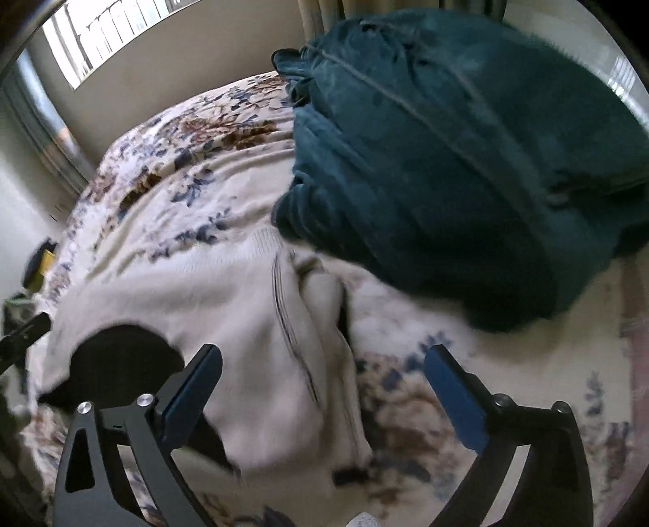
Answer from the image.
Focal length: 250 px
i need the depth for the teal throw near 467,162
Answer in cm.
approximately 22.1 cm
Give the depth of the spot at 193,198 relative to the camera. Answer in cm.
approximately 42.9 cm
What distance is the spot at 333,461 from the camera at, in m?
approximately 0.121 m
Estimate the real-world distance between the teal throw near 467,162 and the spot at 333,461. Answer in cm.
approximately 29.8 cm
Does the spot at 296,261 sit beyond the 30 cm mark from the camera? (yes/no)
no
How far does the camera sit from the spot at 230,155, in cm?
approximately 46.4 cm
